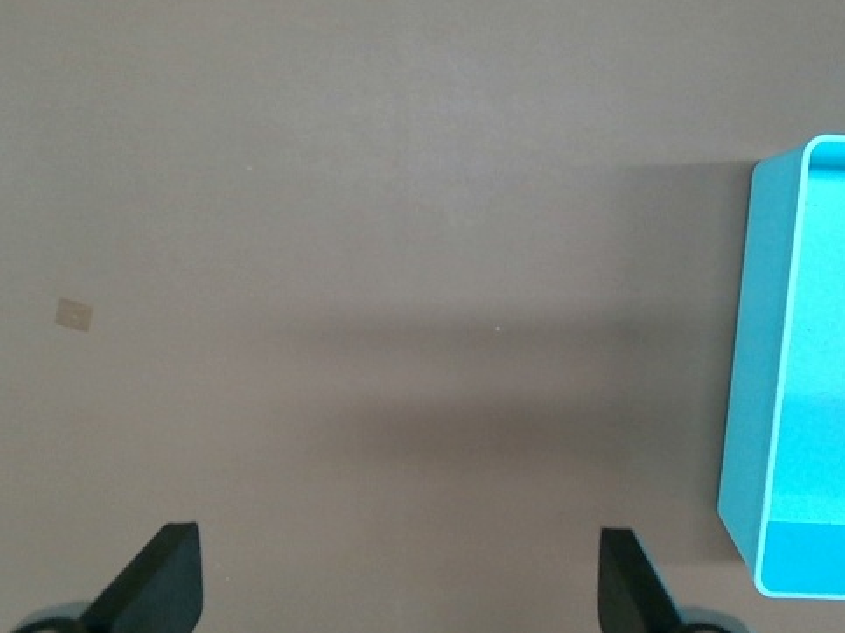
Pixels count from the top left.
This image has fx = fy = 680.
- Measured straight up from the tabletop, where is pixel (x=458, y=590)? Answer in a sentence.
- Relative to the tabletop, the height of pixel (x=458, y=590) is 0.0 cm.
